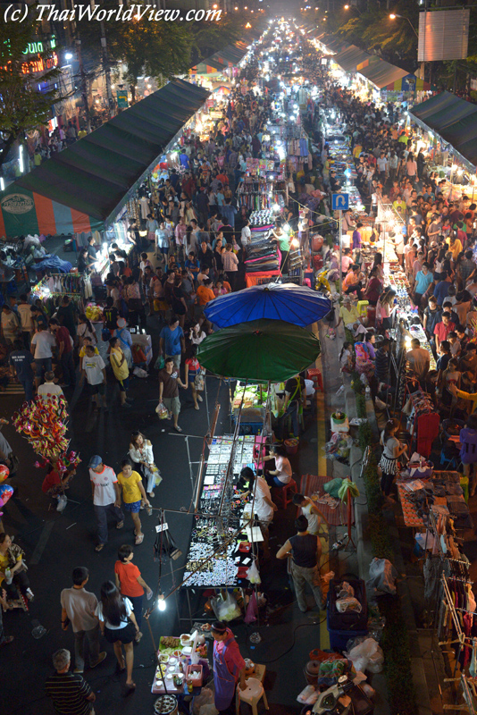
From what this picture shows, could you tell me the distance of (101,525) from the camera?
773 cm

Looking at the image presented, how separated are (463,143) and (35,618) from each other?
15422 mm

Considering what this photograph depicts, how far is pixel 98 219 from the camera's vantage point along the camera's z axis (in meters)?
12.3

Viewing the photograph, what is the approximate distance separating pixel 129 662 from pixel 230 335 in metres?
3.81

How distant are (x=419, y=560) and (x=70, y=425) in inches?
238

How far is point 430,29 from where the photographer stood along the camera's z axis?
23094 millimetres

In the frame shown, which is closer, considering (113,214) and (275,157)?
(113,214)

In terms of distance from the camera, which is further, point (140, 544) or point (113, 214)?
point (113, 214)

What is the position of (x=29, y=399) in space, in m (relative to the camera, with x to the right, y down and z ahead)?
(-3.58, 0.71, 10.84)

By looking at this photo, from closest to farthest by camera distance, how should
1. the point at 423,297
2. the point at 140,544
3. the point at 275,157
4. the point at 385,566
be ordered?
the point at 385,566 < the point at 140,544 < the point at 423,297 < the point at 275,157

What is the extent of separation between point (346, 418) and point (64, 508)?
4302 mm

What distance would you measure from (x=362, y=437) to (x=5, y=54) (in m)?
11.8

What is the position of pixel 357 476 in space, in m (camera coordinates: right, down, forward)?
(1.66, 1.66, 8.81)

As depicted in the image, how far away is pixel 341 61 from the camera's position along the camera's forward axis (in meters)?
50.1

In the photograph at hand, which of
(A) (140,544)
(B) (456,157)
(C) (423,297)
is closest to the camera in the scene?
(A) (140,544)

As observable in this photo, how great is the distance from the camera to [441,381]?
970 cm

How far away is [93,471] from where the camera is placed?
7445mm

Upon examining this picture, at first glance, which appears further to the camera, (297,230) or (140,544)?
(297,230)

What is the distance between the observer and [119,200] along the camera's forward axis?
13523 mm

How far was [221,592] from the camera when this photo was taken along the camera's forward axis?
22.6 feet

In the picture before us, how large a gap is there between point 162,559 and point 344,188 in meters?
16.9

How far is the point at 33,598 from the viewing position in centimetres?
714

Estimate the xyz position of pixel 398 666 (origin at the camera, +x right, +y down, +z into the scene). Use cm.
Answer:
(144, 278, 569)
